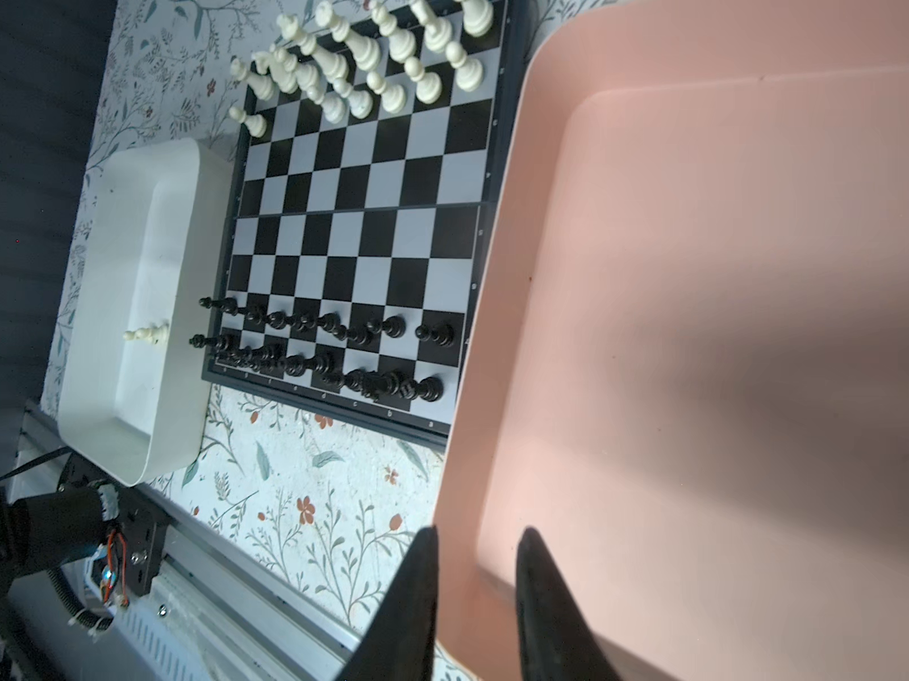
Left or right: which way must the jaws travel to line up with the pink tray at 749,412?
right

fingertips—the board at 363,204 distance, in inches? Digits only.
8.2

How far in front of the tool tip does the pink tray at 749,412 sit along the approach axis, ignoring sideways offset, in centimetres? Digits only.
6.3

